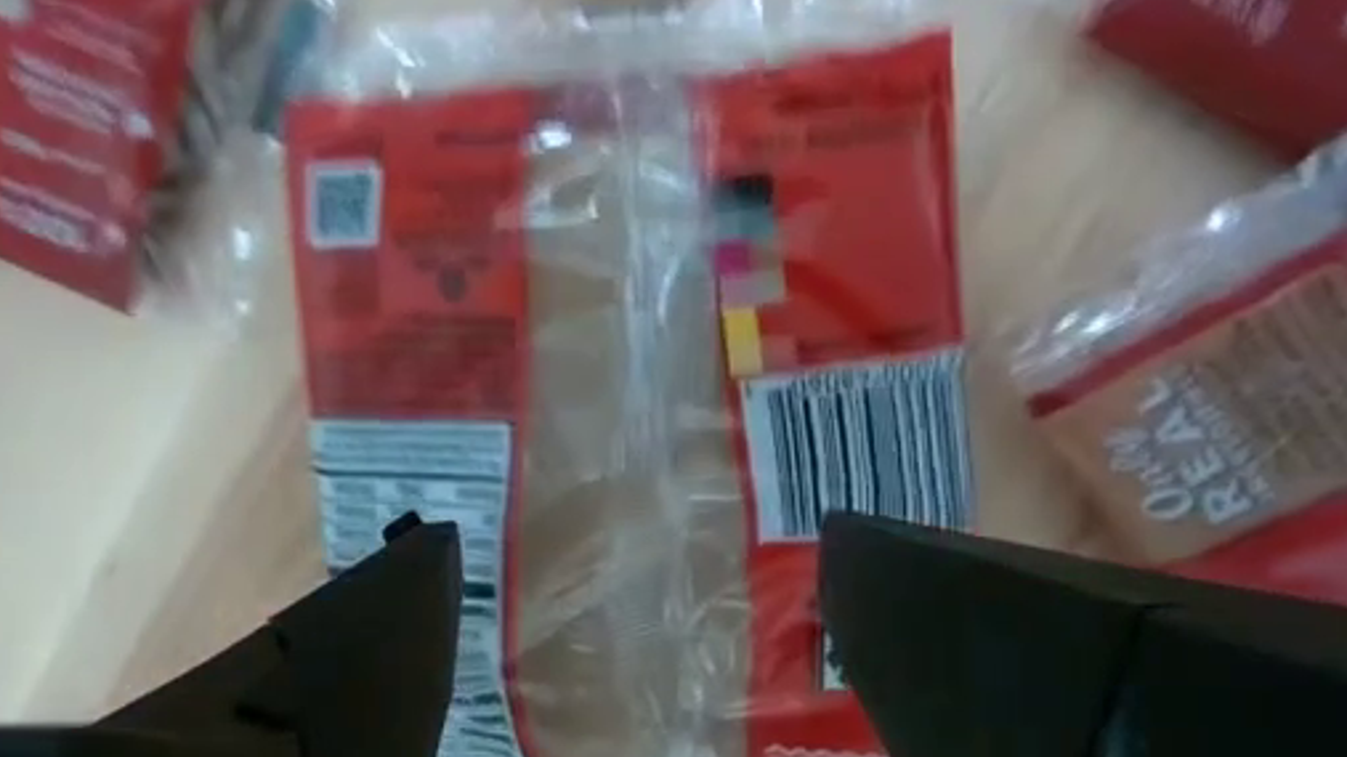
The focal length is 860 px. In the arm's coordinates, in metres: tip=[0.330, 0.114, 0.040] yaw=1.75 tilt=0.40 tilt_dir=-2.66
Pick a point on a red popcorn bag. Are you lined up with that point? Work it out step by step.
Red popcorn bag: at (1244, 3)
Spot straight below the gripper: (647, 520)
Offset right in the image ≈ 0.097 m
Offset up in the image ≈ 0.084 m
Image right, in the arm's axes = (cos(yaw), sin(yaw)) = (cos(1.75), sin(1.75)) = (-0.178, 0.984)
Image up, in the arm's axes = (-sin(yaw), cos(yaw)) = (-0.984, -0.178)
Move = offset right · image right + offset up · image up = 0.097 · (-0.178, 0.984) + 0.084 · (-0.984, -0.178) = (-0.100, 0.080) m
New position = tip + move = (0.330, 0.114) + (-0.100, 0.080) = (0.230, 0.194) m
Length of the move = √((-0.100)² + 0.080²) = 0.128 m
Lined up (within 0.02 m)? 0.128 ≥ 0.02, so no
